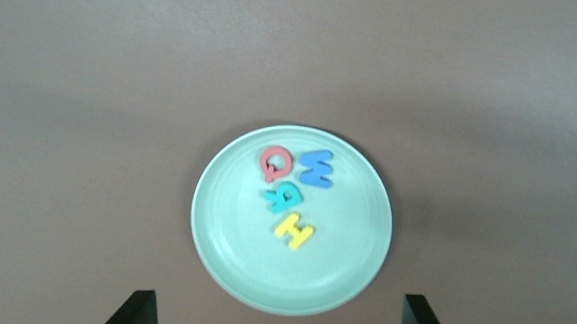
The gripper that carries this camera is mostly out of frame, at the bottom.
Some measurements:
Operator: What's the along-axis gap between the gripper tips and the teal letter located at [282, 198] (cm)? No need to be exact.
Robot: Approximately 26 cm.
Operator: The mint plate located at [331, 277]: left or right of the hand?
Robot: Right.
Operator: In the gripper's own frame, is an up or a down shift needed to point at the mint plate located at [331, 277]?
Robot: Down.
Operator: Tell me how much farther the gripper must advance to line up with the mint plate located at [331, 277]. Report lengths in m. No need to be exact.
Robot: Approximately 0.27 m.
